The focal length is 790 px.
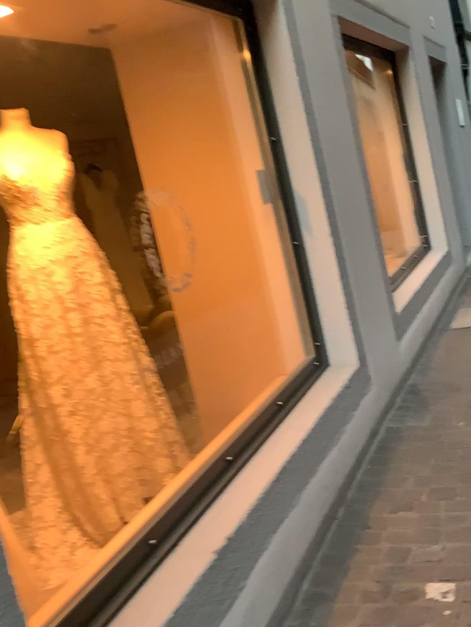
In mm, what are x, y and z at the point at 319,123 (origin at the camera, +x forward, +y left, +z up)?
(3580, -385, 878)

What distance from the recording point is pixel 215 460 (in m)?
2.70

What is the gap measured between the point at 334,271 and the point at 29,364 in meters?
1.39

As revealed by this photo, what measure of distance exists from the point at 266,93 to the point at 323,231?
26.1 inches

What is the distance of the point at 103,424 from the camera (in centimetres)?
324

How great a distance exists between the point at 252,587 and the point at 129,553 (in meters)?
0.39

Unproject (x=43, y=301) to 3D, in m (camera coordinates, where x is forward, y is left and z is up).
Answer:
(3.19, 0.77, 0.05)

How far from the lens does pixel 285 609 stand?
7.93ft

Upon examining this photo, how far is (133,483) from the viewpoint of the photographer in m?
3.26

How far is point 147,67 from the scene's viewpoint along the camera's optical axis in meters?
3.58

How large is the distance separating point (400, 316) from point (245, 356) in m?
1.23

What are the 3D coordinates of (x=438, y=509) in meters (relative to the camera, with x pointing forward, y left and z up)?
(2.86, -0.73, -0.71)

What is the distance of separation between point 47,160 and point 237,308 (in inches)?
43.3

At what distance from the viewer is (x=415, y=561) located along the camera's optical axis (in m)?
2.55

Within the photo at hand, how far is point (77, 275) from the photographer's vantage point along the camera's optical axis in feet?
10.6

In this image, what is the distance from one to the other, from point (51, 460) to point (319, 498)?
3.82 feet

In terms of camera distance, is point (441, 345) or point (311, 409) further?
point (441, 345)

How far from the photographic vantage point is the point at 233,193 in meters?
3.59

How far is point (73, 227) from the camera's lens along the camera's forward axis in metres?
3.23
